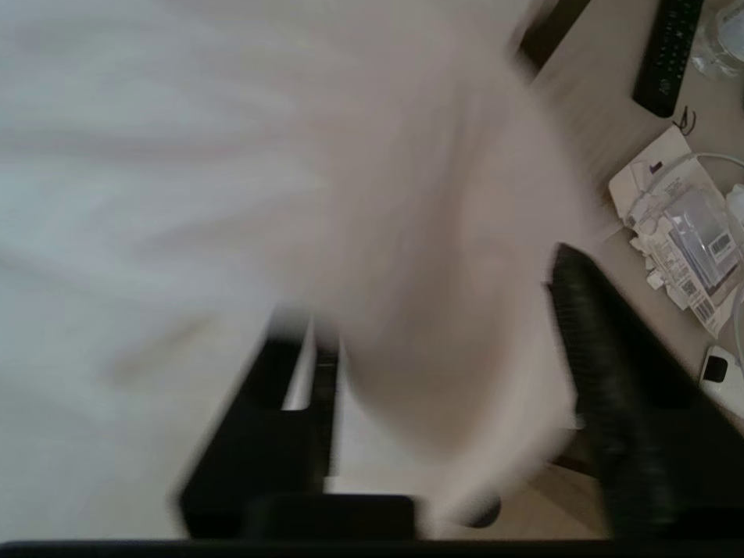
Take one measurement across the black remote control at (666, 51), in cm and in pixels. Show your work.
True size ≈ 4.4 cm
Endpoints: (645, 46), (689, 58)
Size in the image = √((689 - 645)² + (58 - 46)²) = 46 px
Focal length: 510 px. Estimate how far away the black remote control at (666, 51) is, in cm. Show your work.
Distance from the camera = focal length × true size / size in the image = 510 × 4.4 / 46 = 48.8 cm
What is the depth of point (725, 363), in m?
0.46
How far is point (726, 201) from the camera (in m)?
0.48
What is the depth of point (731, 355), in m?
0.46
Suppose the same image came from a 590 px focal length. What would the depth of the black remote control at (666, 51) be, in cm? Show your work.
Distance from the camera = focal length × true size / size in the image = 590 × 4.4 / 46 = 56.4 cm
